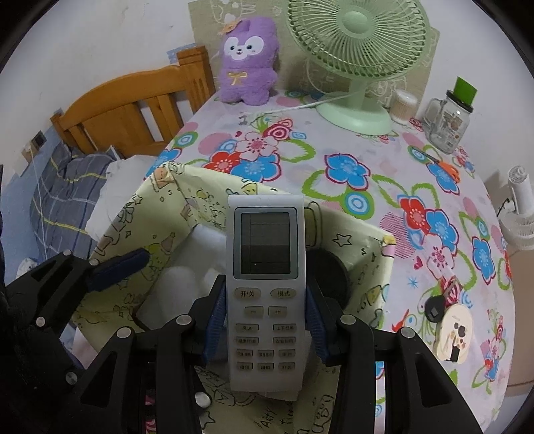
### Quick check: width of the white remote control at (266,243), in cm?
I'd estimate 4.2 centimeters.

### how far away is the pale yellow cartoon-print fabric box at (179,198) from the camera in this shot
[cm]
It's roughly 18.3 centimeters from the lens.

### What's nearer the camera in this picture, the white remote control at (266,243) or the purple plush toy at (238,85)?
The white remote control sits closer.

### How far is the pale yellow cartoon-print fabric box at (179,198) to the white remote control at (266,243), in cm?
Best guess: 11.4 centimeters.

